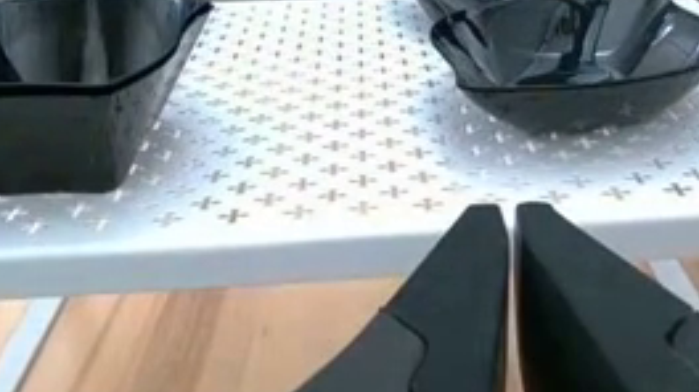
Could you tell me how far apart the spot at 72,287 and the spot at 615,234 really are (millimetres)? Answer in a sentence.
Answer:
distance from the spot at 72,287 to the spot at 615,234 is roughly 130 millimetres
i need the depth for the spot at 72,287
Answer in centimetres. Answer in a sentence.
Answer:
Along the camera's viewing axis, the spot at 72,287 is 21.3 centimetres out.
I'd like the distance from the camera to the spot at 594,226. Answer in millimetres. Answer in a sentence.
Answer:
The estimated depth of the spot at 594,226 from the camera is 205 millimetres.
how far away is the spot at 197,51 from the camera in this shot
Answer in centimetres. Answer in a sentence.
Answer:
Along the camera's viewing axis, the spot at 197,51 is 33.3 centimetres out.
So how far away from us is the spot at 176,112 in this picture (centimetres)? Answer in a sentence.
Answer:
From the viewpoint of this photo, the spot at 176,112 is 28.0 centimetres away.
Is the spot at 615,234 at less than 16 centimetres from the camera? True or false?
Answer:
False.
